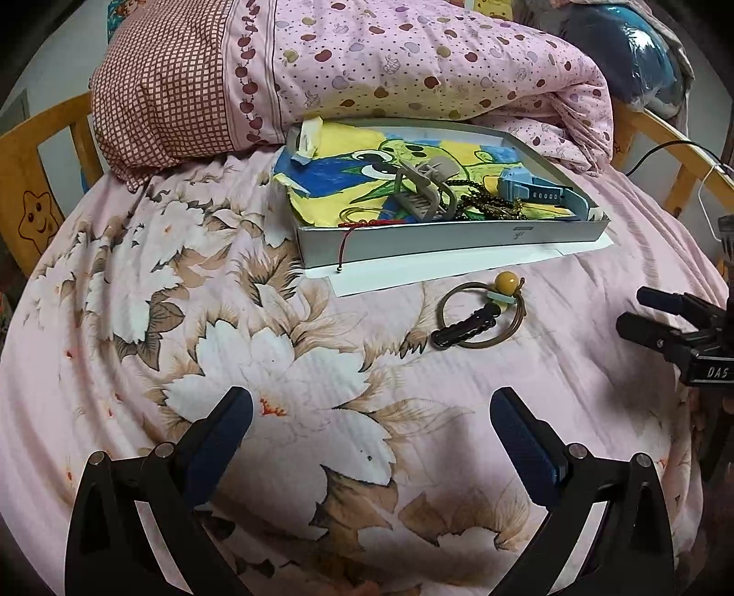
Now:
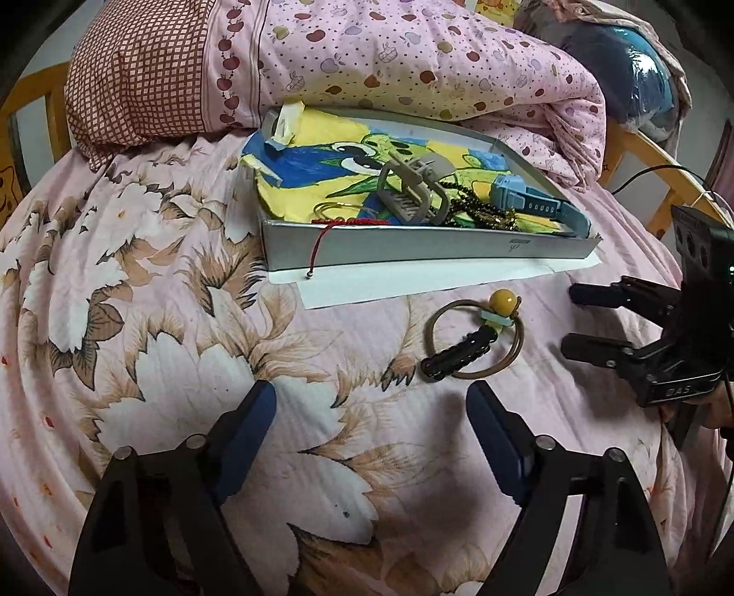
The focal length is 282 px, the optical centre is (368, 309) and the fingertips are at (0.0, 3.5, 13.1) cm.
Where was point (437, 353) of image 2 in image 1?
[447, 327]
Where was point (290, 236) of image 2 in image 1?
[321, 239]
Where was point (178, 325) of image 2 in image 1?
[233, 314]
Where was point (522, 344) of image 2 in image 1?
[523, 318]
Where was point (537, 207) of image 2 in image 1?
[541, 196]
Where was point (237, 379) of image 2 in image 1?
[281, 352]
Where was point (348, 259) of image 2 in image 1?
[372, 255]
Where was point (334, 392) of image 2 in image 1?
[361, 360]
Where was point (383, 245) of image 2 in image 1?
[400, 241]
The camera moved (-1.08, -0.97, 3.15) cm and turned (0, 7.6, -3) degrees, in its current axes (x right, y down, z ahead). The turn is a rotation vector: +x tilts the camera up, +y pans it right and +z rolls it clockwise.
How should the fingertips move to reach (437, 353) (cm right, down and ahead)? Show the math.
Match in image 1: (447, 327)
Lens distortion: small
Without the rotation = (447, 327) rotated by (0, -7.6, 3) degrees = (407, 330)
Shift in x = 407 - 437 = -30 px
Pixels from centre = 407 - 368 = 39 px
Depth = (focal length · move right - pixels from centre · move ahead) / shift = (282 · (-1.08) - 39 · 3.15) / (-30) = (-304.56 - 122.85) / (-30) = -427.41 / (-30) = 14.2 cm
Right of the camera = (x - centre x) · depth / focal length = (437 - 368) · 14.2 / 282 = 3.5 cm
Down from the camera = (y - centre y) · depth / focal length = (353 - 309) · 14.2 / 282 = 2.2 cm
Offset = (right, down, depth) - fingertips = (3.5, 2.2, 14.2) - (0.0, 3.5, 13.1) = (3.5, -1.3, 1.1) cm
Would closing now pinch that exact spot? maybe
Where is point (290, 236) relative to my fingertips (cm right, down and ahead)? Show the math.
Match in image 1: (321, 239)
Lens distortion: small
Without the rotation = (321, 239) rotated by (0, -7.6, 3) degrees = (285, 233)
Shift in x = 285 - 290 = -5 px, too small to triangulate
Depth by eye ≈ 14.3 cm
Right of the camera ≈ -4.1 cm
Down from the camera ≈ -3.9 cm
Offset = (right, down, depth) - fingertips = (-4.1, -3.9, 14.3) - (0.0, 3.5, 13.1) = (-4.1, -7.4, 1.2) cm
Would closing now pinch that exact spot? no
